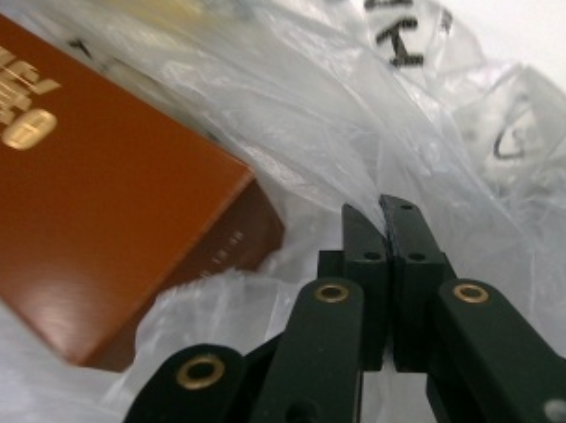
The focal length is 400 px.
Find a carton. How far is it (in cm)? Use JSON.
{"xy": [90, 179], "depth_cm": 10.3}
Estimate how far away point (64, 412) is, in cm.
10.6
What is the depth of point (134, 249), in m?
0.095
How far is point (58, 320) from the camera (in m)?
0.087
